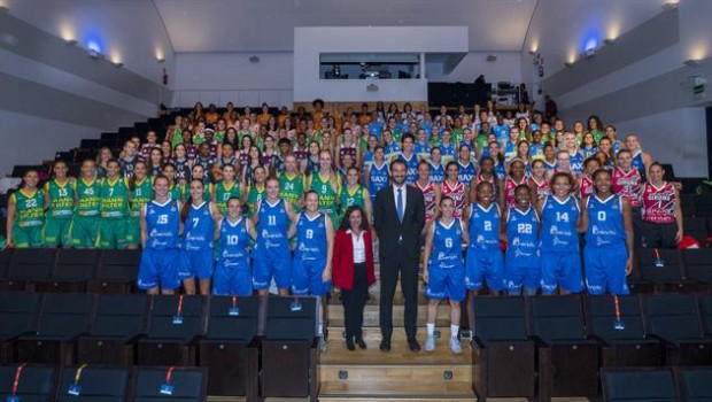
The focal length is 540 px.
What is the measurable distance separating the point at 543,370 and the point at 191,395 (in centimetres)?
291

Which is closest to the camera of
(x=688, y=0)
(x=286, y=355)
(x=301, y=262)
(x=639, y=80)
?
(x=286, y=355)

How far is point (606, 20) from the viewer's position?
44.9 ft

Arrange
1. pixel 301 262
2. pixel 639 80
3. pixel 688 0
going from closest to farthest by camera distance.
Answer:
pixel 301 262 → pixel 688 0 → pixel 639 80

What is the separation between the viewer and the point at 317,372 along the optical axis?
15.8 ft

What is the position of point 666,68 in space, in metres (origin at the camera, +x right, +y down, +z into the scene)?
(6.42, -2.74, 11.07)

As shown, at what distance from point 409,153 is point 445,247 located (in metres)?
2.66

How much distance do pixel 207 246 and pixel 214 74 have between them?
1446cm

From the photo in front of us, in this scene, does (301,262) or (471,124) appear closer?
(301,262)

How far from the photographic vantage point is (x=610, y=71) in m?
13.5

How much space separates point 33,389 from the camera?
3.98m

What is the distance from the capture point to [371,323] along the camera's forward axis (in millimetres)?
6047

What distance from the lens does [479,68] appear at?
19.2 m

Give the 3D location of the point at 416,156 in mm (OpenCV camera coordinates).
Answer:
(903, -662, 8023)

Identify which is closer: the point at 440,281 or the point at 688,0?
the point at 440,281

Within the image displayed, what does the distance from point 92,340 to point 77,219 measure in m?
2.52

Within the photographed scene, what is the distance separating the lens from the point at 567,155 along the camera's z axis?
6902 millimetres

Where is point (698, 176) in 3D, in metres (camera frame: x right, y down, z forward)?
(6.65, -0.48, 10.39)

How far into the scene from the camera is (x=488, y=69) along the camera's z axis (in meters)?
19.2

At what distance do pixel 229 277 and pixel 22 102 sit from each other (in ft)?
26.3

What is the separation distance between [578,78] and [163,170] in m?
12.6

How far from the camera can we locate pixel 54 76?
12.1 meters

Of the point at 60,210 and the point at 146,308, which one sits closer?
the point at 146,308
